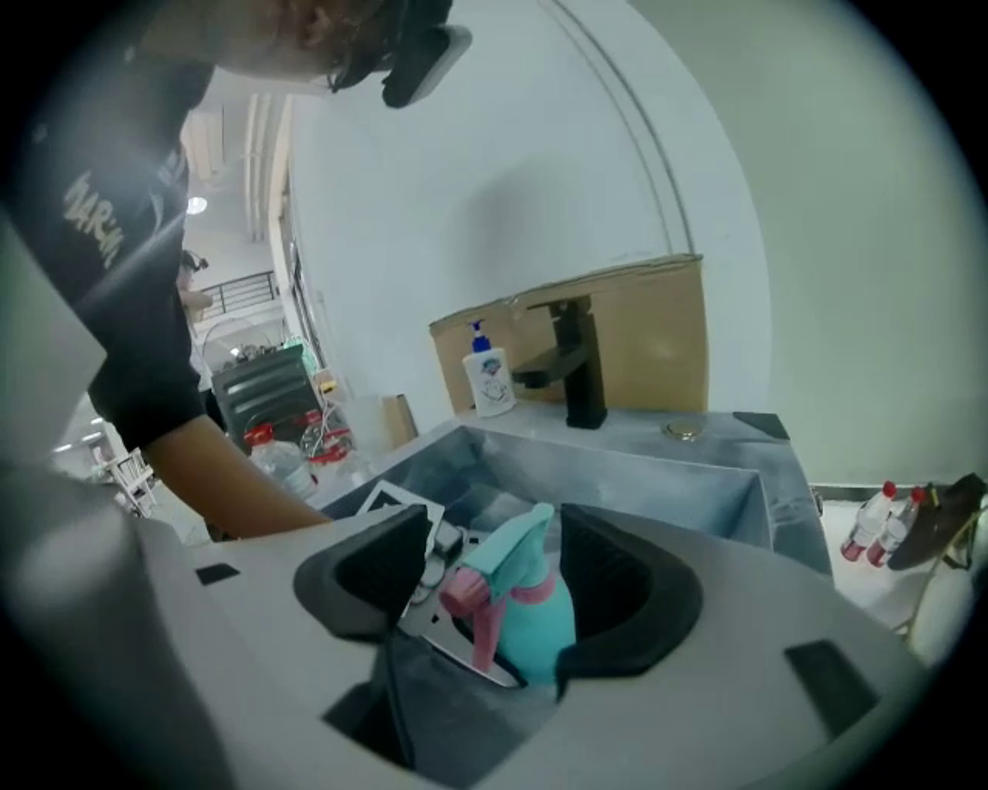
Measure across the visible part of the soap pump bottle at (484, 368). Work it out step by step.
True size ~ 7.1 cm
Endpoints: (466, 373), (505, 363)
Size in the image = sqrt((505 - 466)**2 + (373 - 363)**2) = 40 px
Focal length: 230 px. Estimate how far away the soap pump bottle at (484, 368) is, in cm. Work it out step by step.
Distance from the camera = focal length * true size / size in the image = 230 * 7.1 / 40 = 40.8 cm
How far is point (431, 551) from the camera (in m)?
0.162
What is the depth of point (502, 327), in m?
0.468
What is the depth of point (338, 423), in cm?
101.2
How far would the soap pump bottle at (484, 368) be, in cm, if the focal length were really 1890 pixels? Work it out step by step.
Distance from the camera = focal length * true size / size in the image = 1890 * 7.1 / 40 = 335.5 cm
